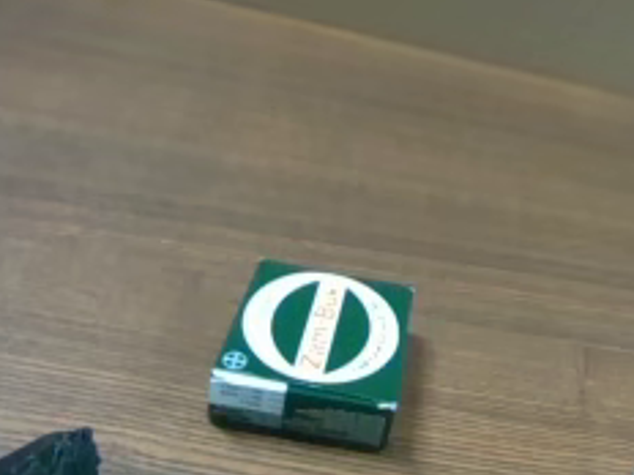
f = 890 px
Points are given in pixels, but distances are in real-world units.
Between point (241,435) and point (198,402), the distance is 21 mm.
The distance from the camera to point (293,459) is 318 mm.
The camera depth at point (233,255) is 404 mm.
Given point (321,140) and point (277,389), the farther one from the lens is point (321,140).
